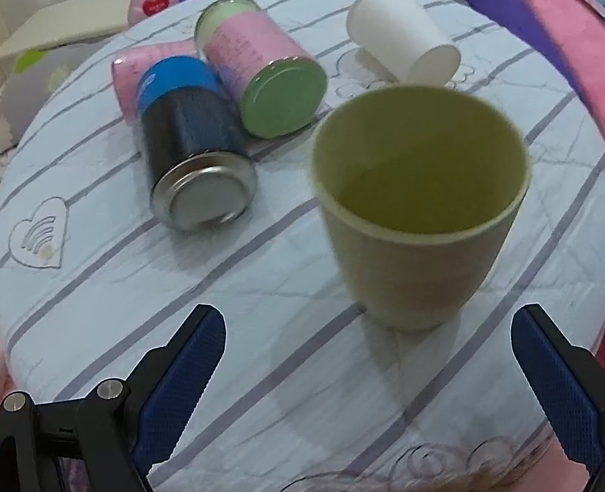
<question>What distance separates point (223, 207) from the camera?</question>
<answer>That's 220 mm.</answer>
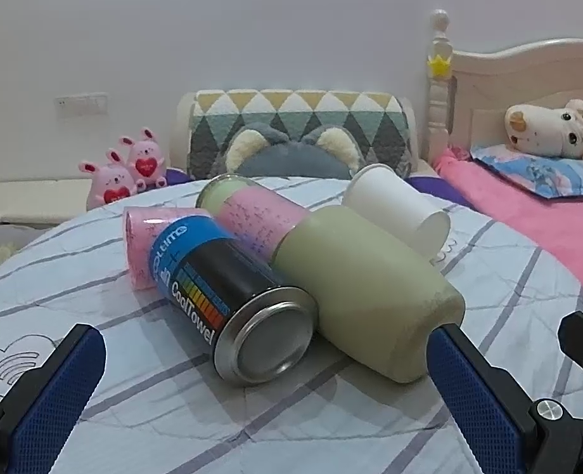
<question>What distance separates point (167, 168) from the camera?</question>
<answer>That's 1081 mm.</answer>
